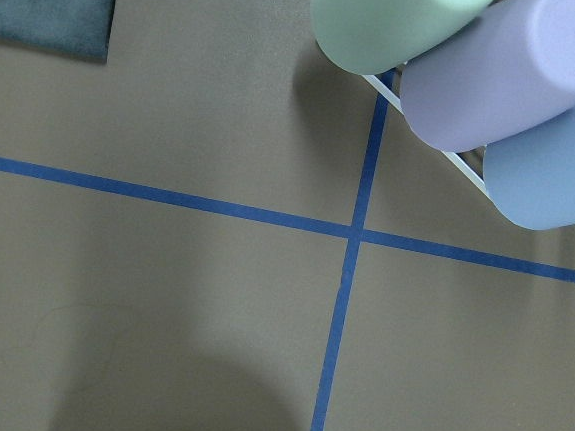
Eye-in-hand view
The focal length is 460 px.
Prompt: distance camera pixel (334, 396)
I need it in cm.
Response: 37cm.

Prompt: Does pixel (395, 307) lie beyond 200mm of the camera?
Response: Yes.

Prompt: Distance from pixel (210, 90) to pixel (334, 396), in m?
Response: Roughly 0.26m in a straight line.

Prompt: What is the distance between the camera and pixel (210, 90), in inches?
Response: Pixel (210, 90) sits about 14in away.

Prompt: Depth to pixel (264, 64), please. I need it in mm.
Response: It's 359mm away.

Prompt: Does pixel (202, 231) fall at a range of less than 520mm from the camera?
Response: Yes.

